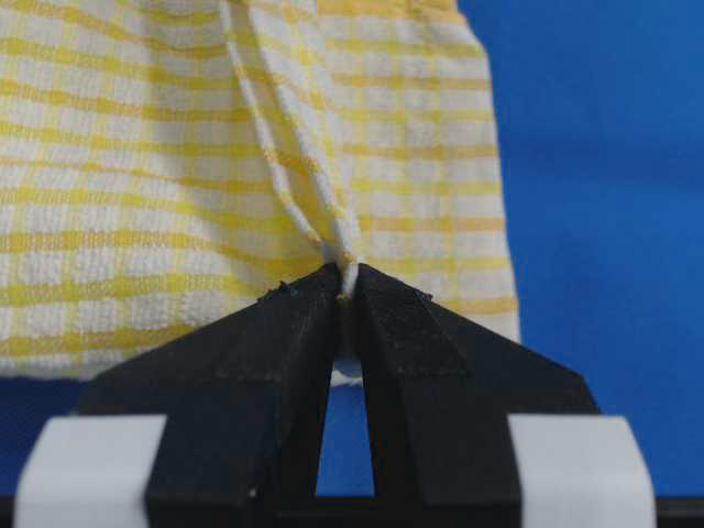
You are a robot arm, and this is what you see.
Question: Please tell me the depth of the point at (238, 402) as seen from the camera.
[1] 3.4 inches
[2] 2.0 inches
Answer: 1

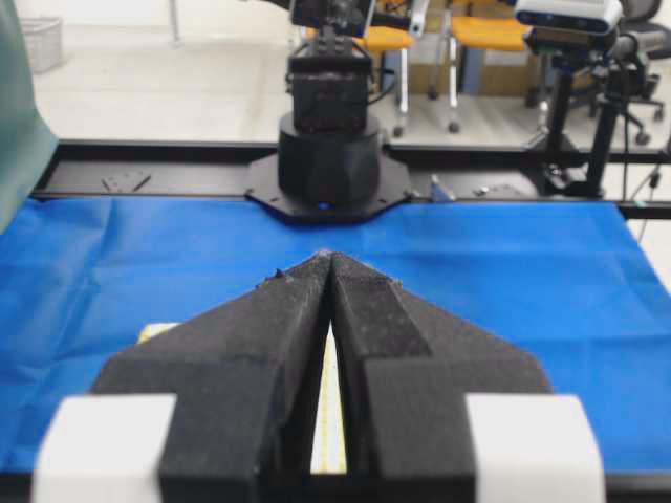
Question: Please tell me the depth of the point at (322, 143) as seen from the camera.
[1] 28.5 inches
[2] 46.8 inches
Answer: 1

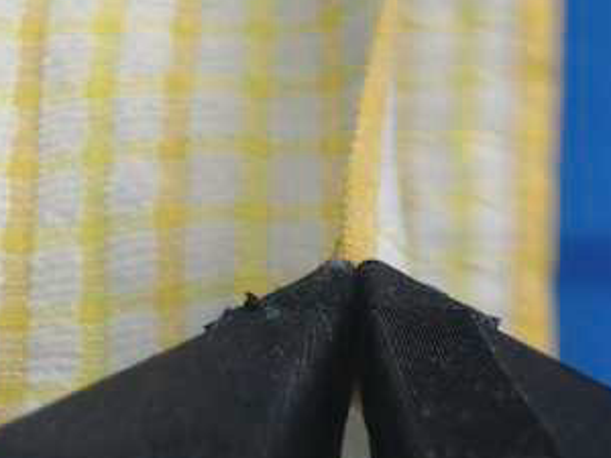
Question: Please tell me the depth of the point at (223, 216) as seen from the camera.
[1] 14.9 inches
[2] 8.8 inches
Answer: 2

